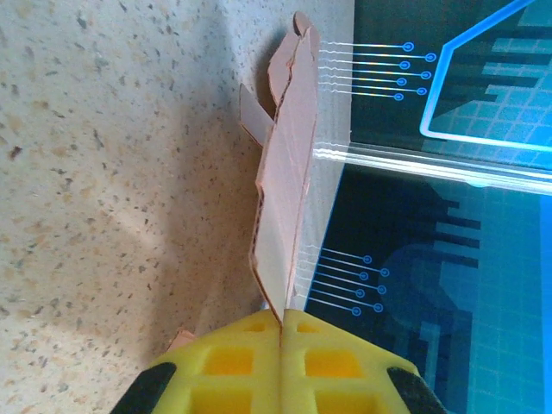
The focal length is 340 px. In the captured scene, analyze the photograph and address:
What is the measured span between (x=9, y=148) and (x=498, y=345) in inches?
29.23

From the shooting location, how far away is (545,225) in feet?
2.241

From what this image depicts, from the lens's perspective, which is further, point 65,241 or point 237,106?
point 237,106

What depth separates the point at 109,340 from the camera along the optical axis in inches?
5.21

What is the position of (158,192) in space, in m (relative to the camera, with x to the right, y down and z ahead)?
(-0.051, -0.006, 0.144)

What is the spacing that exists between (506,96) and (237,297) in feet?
1.995

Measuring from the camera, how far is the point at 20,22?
0.081 metres

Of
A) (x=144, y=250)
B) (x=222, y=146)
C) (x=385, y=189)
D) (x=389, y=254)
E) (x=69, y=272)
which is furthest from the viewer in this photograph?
(x=385, y=189)

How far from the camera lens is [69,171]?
0.101 metres

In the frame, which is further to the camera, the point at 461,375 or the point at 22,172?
the point at 461,375

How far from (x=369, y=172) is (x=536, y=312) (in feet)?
1.404

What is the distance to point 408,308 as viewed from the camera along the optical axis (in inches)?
25.69

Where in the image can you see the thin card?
(285, 181)

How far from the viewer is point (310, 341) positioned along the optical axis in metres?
0.072

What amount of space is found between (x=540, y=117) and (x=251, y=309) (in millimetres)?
640

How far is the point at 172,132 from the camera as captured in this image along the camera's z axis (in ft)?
0.477

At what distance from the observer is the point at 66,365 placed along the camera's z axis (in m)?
0.115

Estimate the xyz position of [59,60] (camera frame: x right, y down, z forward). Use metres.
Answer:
(-0.060, -0.040, 0.092)
